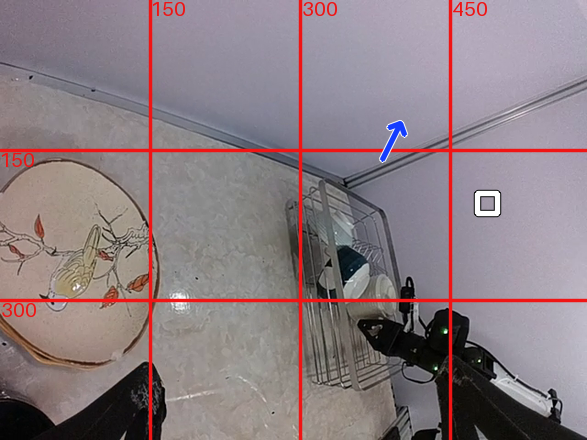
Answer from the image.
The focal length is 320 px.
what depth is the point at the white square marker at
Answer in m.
0.782

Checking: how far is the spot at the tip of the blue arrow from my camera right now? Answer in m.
0.730

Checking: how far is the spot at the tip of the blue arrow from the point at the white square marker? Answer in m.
0.337

